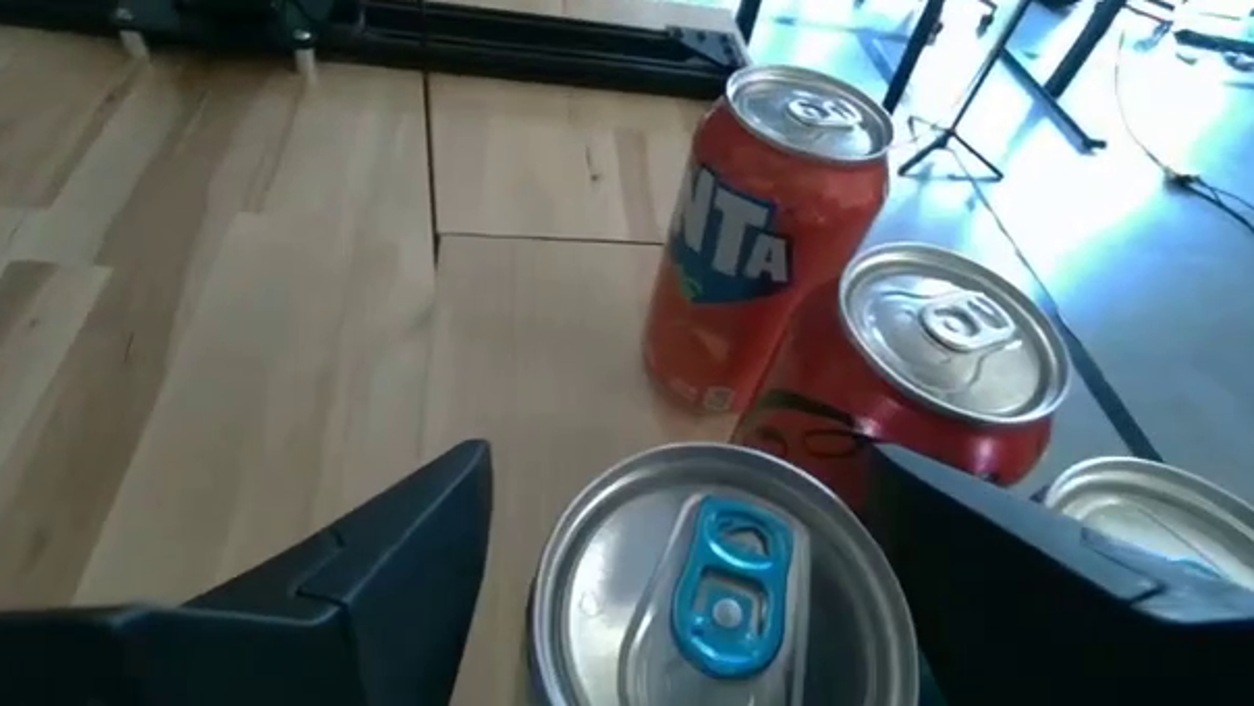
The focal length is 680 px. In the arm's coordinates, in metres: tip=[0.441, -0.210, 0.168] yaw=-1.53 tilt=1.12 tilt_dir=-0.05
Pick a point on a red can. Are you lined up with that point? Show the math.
Red can: at (781, 196)
Where the gripper would land if lowered vertically: (697, 469)
Gap right in the picture: about 0.034 m
Gap up in the picture: about 0.107 m
Picture right, in the arm's axes = (cos(yaw), sin(yaw)) = (cos(-1.53), sin(-1.53)) = (0.041, -0.999)
Picture up, in the arm's axes = (-sin(yaw), cos(yaw)) = (0.999, 0.041)
Move = gap right * picture right + gap up * picture up = 0.034 * (0.041, -0.999) + 0.107 * (0.999, 0.041) = (0.108, -0.030) m
Target = tip + move = (0.441, -0.210) + (0.108, -0.030) = (0.549, -0.240) m
Length of the move = sqrt(0.108^2 + (-0.030)^2) = 0.112 m
Lined up (within 0.02 m)? 0.112 >= 0.02, so no
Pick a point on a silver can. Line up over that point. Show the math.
Silver can: at (717, 615)
Where the gripper would land if lowered vertically: (697, 469)
Gap right in the picture: about -0.001 m
Gap up in the picture: about -0.026 m
Picture right, in the arm's axes = (cos(yaw), sin(yaw)) = (cos(-1.53), sin(-1.53)) = (0.041, -0.999)
Picture up, in the arm's axes = (-sin(yaw), cos(yaw)) = (0.999, 0.041)
Move = gap right * picture right + gap up * picture up = -0.001 * (0.041, -0.999) + (-0.026) * (0.999, 0.041) = (-0.026, 0.000) m
Target = tip + move = (0.441, -0.210) + (-0.026, 0.000) = (0.415, -0.210) m
Length of the move = sqrt((-0.026)^2 + 0.000^2) = 0.026 m
Lined up already (within 0.02 m)? 0.026 >= 0.02, so no
